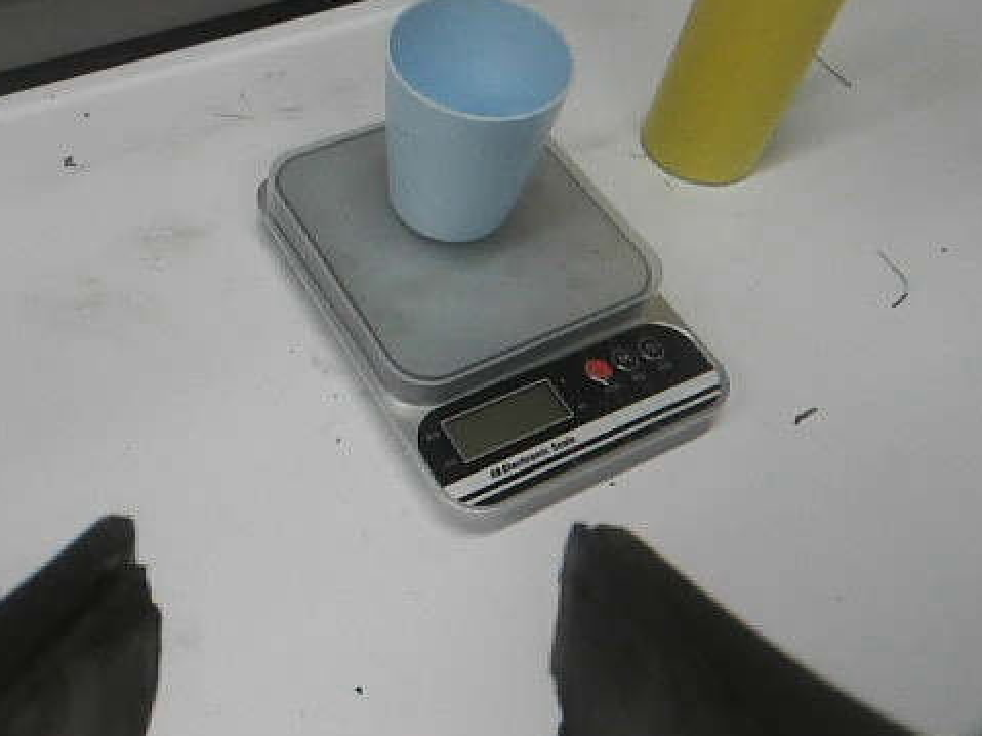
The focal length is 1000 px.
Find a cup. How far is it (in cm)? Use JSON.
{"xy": [480, 68], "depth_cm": 43.7}
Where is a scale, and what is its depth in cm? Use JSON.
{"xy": [525, 355], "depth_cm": 42.5}
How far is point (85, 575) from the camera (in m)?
0.101
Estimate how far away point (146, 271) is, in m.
0.475
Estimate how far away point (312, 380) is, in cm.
44.6
